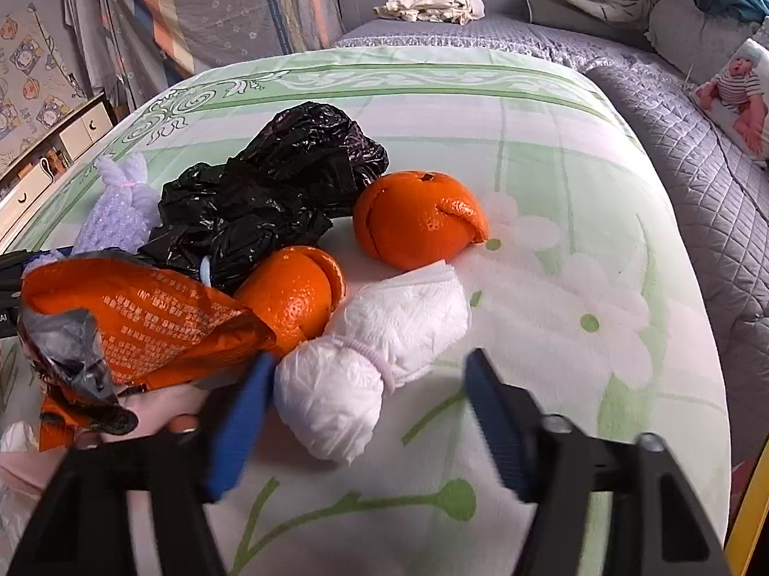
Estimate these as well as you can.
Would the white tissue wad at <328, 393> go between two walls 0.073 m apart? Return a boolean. true
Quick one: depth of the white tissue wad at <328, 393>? 9.7 cm
